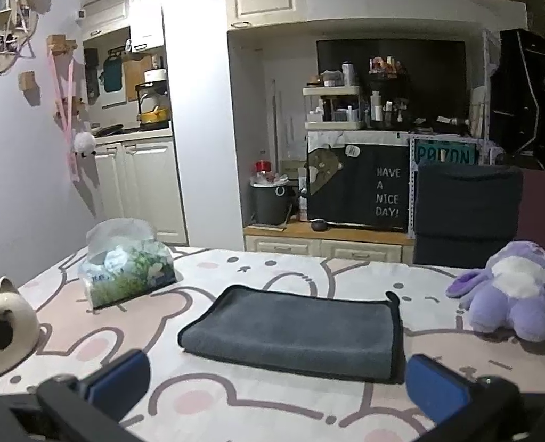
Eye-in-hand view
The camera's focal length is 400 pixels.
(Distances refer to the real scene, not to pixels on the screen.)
Between the spot at column 252, row 21 and the spot at column 489, row 11, how far is it?
130 centimeters
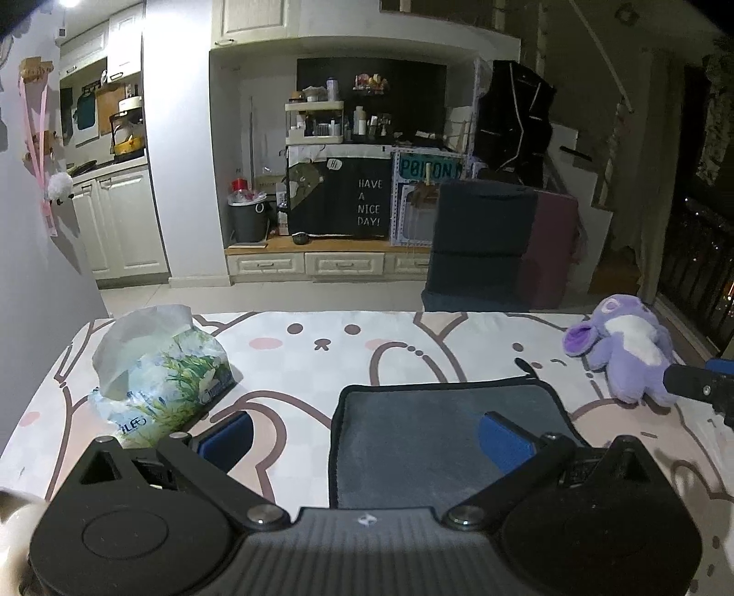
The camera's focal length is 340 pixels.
Between the spot at column 133, row 366 and the spot at column 360, row 167, how far is it?
181 centimeters
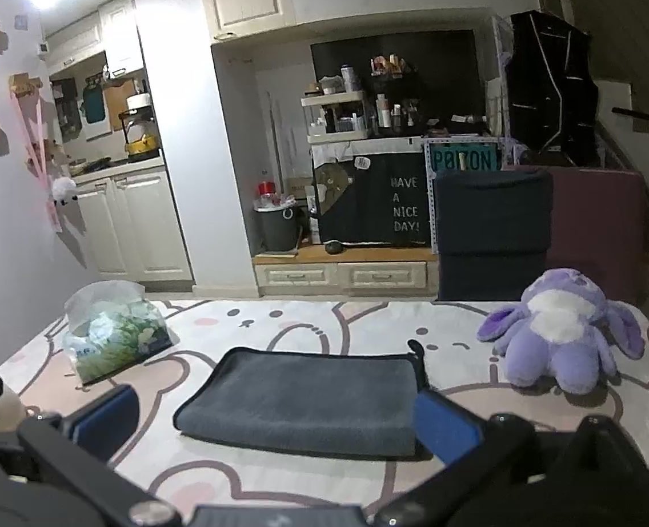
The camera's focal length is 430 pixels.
Between the spot at column 97, row 82 and the spot at column 471, row 134, how far is it?
267 centimeters
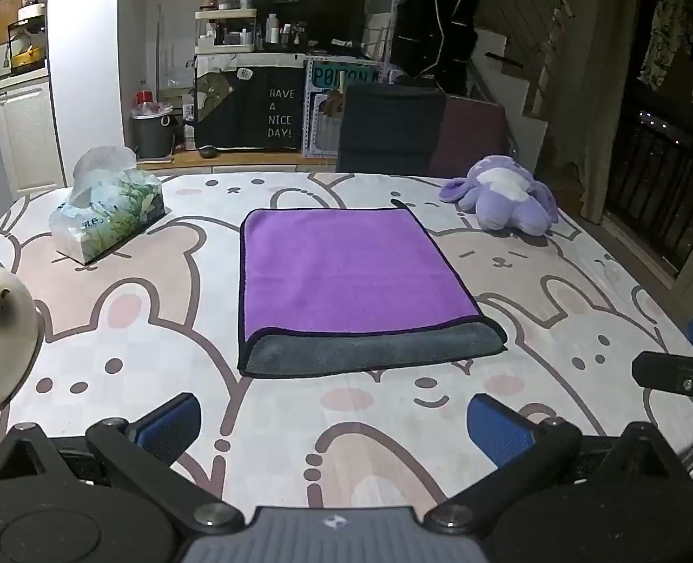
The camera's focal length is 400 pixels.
Between the spot at column 197, row 120 and the spot at column 288, row 91, how far is it?
54 centimeters
